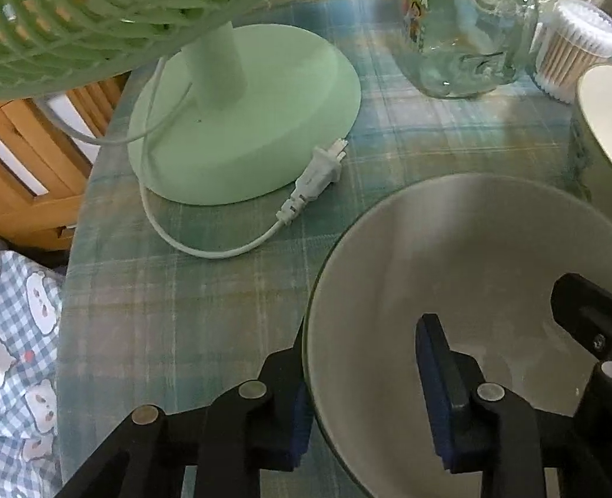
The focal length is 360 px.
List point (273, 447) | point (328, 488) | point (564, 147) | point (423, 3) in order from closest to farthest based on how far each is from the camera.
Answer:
point (273, 447)
point (328, 488)
point (423, 3)
point (564, 147)

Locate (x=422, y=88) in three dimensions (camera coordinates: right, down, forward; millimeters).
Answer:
(79, -113, 226)

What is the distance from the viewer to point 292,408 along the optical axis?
0.256ft

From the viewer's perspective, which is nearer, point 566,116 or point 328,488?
point 328,488

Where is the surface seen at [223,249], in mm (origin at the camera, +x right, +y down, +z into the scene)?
(-45, 0, 195)

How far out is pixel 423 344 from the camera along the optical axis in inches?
3.99

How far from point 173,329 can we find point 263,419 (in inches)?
4.73

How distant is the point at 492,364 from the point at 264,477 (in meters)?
0.115

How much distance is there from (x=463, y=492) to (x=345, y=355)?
5.9 cm

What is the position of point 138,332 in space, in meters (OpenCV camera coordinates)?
(-0.093, 0.046, 0.181)

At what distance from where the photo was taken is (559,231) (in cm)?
11.1

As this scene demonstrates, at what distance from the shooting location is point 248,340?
173 mm

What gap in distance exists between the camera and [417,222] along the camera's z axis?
0.116m

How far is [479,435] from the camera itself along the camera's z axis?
63 mm

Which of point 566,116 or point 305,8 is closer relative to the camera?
point 566,116

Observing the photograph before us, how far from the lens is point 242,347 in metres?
0.172

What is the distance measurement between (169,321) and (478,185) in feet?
0.529

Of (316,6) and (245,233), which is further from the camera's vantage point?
(316,6)

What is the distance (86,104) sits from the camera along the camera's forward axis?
0.314 m

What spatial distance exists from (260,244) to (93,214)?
12.8 centimetres

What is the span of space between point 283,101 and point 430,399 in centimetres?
18.7

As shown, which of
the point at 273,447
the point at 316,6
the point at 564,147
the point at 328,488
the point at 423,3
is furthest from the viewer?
the point at 316,6

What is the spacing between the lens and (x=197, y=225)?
8.03 inches
